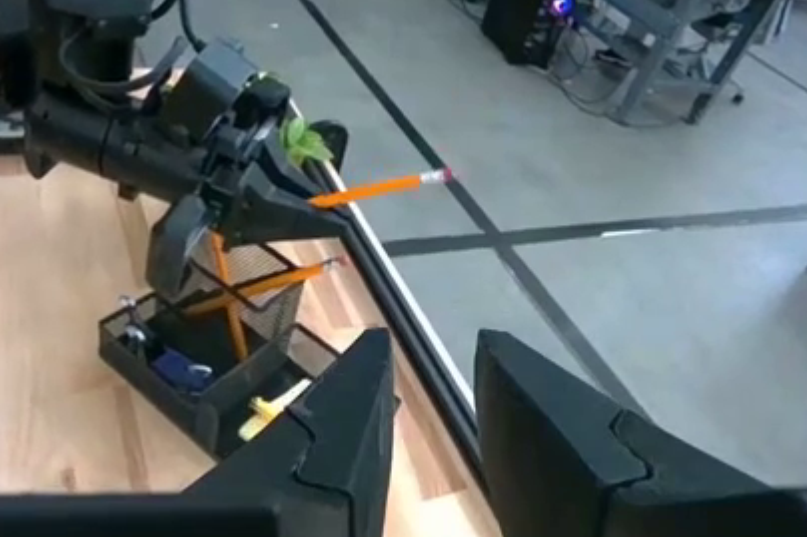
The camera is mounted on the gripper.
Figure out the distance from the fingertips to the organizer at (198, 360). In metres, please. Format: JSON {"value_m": 0.420}
